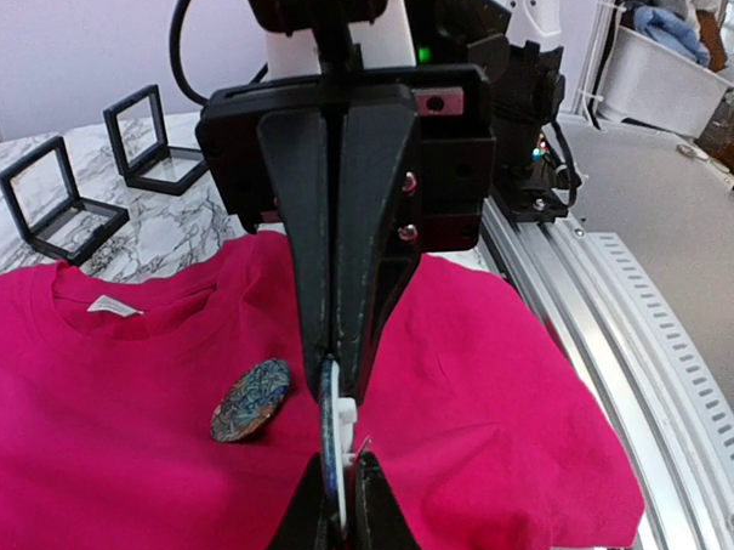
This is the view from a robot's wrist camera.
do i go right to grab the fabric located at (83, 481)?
No
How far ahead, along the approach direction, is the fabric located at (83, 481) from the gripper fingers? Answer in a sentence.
In the gripper's forward direction, the gap from the tips to the fabric located at (83, 481) measures 25 mm.
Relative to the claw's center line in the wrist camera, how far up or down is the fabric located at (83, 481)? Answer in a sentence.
To line the gripper up with the fabric located at (83, 481) in its own frame, it must move 65 mm down.
